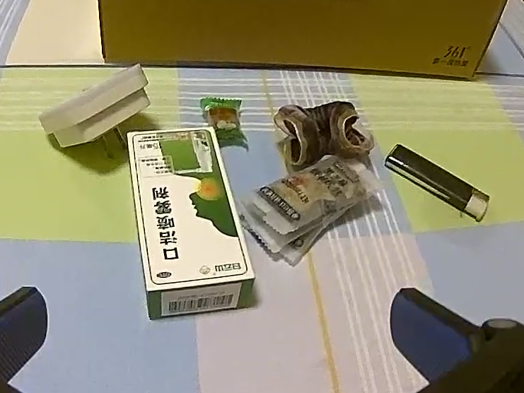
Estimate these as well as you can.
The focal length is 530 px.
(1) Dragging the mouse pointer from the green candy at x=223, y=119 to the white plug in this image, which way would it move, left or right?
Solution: Left.
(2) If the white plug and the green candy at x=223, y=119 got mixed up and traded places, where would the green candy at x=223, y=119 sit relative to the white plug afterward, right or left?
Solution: Left.
